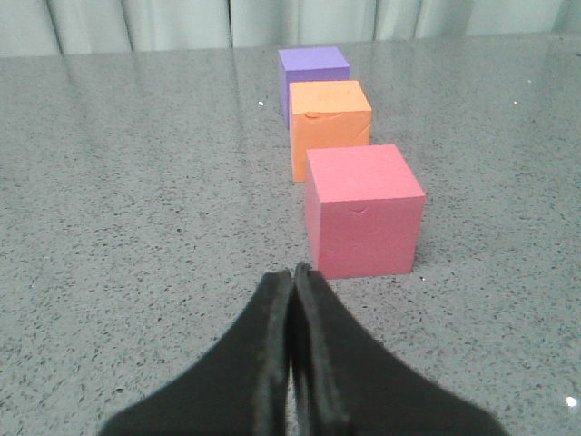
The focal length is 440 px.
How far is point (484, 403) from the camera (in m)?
0.213
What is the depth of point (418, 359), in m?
0.229
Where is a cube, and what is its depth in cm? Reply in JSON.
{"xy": [364, 194], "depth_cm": 24.5}
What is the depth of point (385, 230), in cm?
25.6
